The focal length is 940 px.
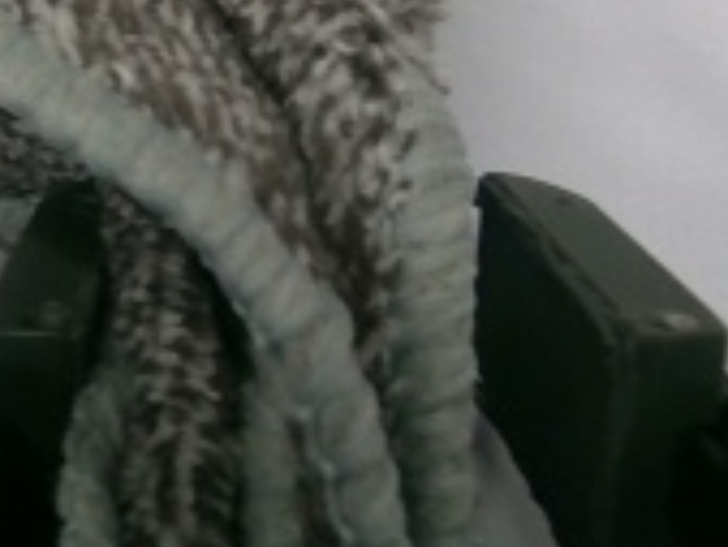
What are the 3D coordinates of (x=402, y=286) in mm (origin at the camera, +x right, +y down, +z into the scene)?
(3, 1, 77)

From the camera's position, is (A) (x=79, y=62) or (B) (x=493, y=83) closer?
(A) (x=79, y=62)

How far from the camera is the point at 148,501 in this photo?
7.3cm

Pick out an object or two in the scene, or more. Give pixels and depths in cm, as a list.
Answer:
- cloth (183,66): 7.4 cm

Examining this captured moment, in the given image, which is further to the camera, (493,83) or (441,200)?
(493,83)

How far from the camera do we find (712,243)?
127 millimetres

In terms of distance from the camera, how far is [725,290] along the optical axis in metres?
0.12

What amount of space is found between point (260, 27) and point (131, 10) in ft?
0.04

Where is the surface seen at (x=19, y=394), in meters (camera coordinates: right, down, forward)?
(-0.026, 0.009, 0.069)

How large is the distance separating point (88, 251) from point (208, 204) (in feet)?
0.05

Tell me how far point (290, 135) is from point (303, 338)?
1.7 cm

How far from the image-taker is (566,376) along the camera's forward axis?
0.263 ft

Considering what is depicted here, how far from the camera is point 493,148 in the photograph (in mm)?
134

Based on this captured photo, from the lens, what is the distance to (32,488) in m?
0.07

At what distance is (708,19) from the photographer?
0.439 ft

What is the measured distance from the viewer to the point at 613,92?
133mm

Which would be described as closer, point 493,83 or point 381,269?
point 381,269

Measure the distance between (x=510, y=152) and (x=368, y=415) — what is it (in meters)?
0.07
